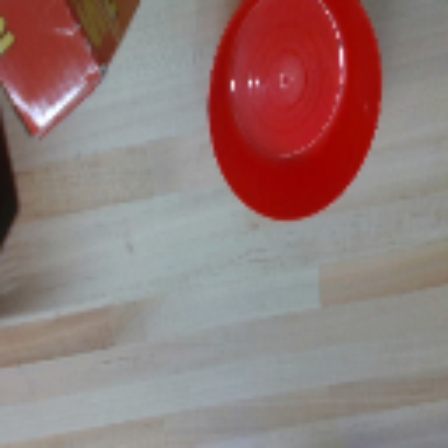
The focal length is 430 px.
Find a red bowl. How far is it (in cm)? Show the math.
Position in the image: (295, 106)
Opposite edges: (211, 110), (379, 110)
Size in the image = 379 - 211 = 168 px
Physical size: about 11.7 cm
Depth = focal length * physical size / size in the image = 430 * 11.7 / 168 = 29.9 cm
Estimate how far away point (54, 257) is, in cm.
37.7
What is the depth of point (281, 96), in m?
0.329
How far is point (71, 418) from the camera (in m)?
0.447
